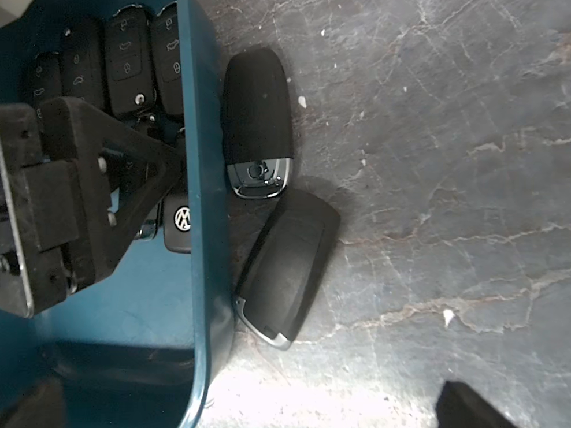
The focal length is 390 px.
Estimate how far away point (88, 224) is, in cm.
14.3
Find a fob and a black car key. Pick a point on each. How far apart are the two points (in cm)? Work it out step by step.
Fob: pixel (255, 85), depth ≈ 21.4 cm
Black car key: pixel (132, 92), depth ≈ 23.4 cm
Offset in the image plane ≈ 7.4 cm
Depth offset = 23.4 - 21.4 = 2.0 cm
Straight-line distance = √(offset in the image plane² + depth offset²) = √(7.4² + 2.0²) = 7.7 cm
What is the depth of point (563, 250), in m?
0.177
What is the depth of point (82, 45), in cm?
24.8
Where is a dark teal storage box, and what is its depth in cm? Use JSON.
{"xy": [135, 340], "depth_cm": 23.8}
